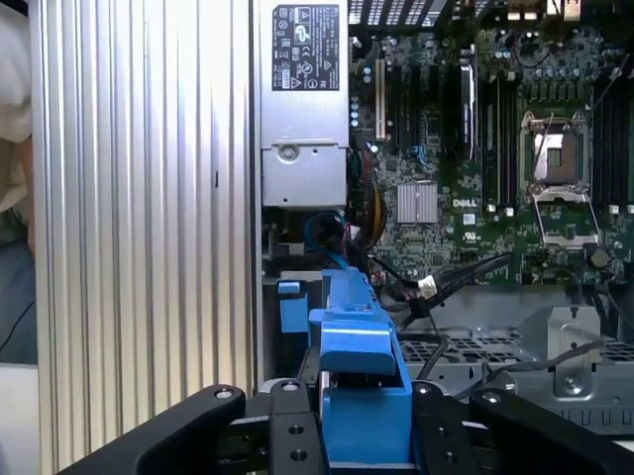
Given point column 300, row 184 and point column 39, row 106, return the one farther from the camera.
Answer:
Point column 39, row 106, I'd say.
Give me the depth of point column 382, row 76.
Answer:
Depth: 418 millimetres.
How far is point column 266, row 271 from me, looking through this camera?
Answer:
Roughly 324 millimetres from the viewpoint.
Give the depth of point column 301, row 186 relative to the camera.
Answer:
About 292 millimetres.
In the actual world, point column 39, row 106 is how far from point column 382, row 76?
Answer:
Close to 401 millimetres.
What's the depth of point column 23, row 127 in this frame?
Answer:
It's roughly 523 millimetres from the lens.
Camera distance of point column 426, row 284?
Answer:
That's 315 millimetres.
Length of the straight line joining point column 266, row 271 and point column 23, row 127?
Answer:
approx 446 millimetres
